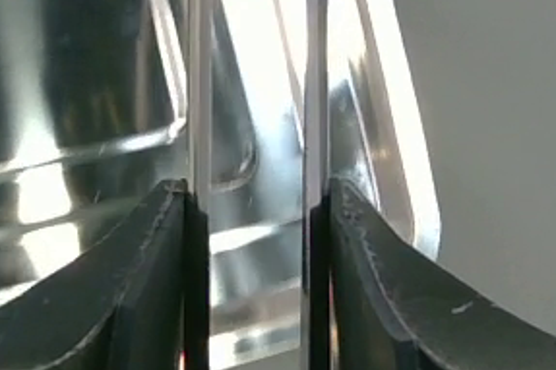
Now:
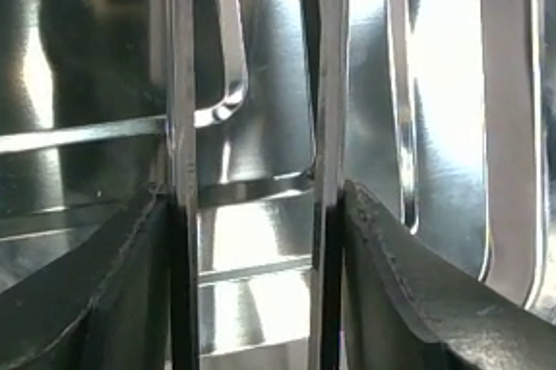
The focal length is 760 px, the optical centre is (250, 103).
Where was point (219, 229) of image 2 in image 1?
hidden
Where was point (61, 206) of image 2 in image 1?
[70, 207]
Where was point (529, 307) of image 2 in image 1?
[412, 251]
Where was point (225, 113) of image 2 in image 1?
[174, 133]
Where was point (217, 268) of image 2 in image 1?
hidden
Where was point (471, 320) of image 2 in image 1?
on the gripper
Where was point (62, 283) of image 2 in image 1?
on the gripper
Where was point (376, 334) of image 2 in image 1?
on the gripper
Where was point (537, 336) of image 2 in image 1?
on the gripper
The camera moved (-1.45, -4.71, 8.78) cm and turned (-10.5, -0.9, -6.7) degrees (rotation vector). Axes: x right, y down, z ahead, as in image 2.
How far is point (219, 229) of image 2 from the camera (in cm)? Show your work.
Match in image 1: hidden, so can't triangulate
Estimated depth ≈ 20.1 cm
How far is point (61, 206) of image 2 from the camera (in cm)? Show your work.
Match in image 1: (70, 207)
Lens distortion: small
With the camera's turn undone = (70, 207) rotated by (10.5, 0.9, 6.7) degrees = (81, 46)
Disparity in y = 46 - 206 = -160 px
Pixels from centre = 46 - 103 = -57 px
Depth = (focal length × move down - pixels from centre × move ahead) / disparity = (760 × (-4.71) - (-57) × 8.78) / (-160) = (-3579.6 - (-500.46)) / (-160) = -3079.14 / (-160) = 19.2 cm
